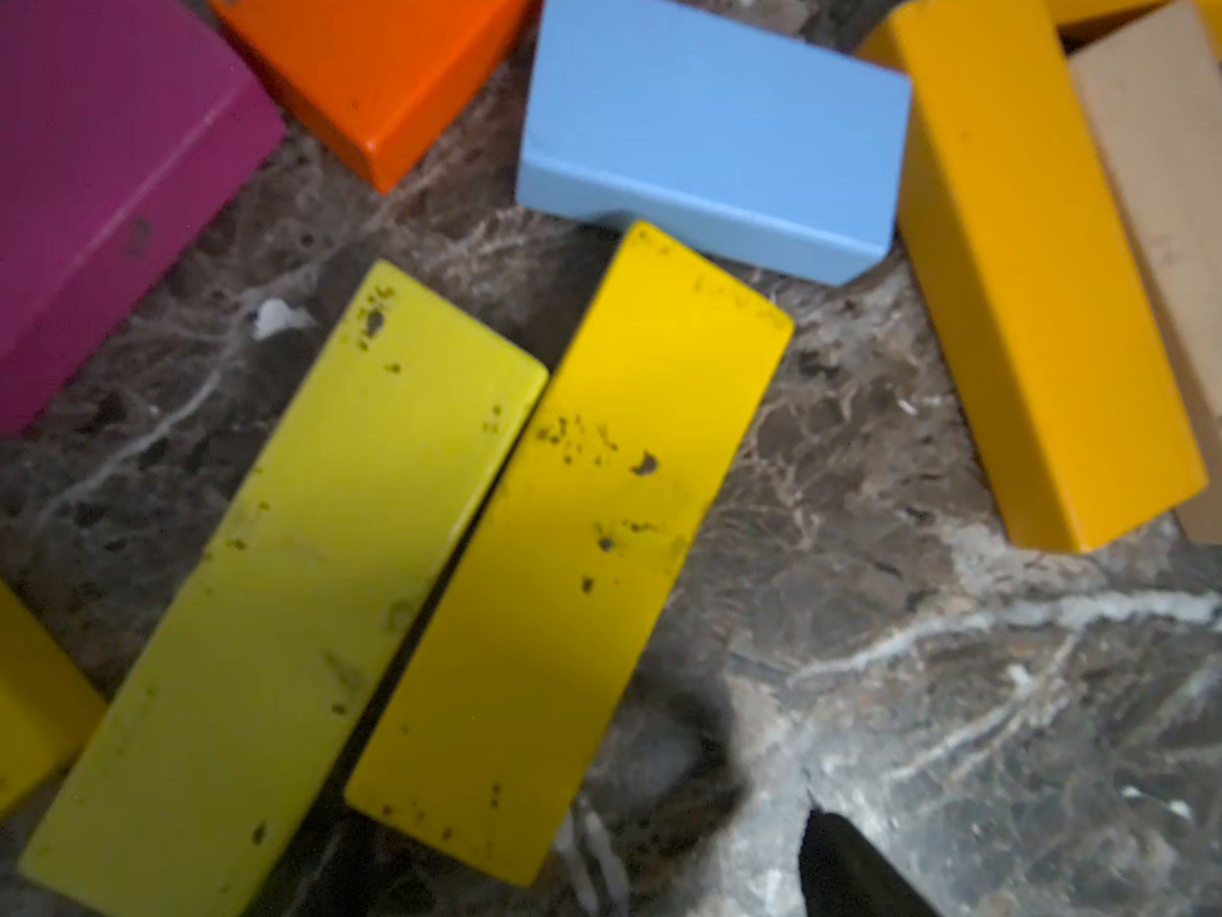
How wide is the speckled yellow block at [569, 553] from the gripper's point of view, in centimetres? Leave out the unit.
3.0
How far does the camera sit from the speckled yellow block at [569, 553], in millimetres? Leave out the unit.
90
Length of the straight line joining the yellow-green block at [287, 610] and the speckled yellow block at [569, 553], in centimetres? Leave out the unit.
4.0
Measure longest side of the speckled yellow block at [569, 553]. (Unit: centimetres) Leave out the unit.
9.0
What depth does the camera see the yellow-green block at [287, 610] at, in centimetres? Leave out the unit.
8.4
